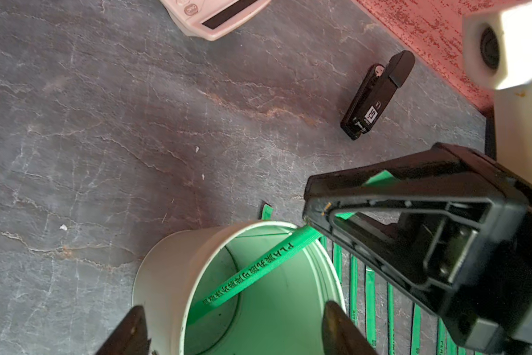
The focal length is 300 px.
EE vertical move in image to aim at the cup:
down
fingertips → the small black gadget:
401mm
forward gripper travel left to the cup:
44mm
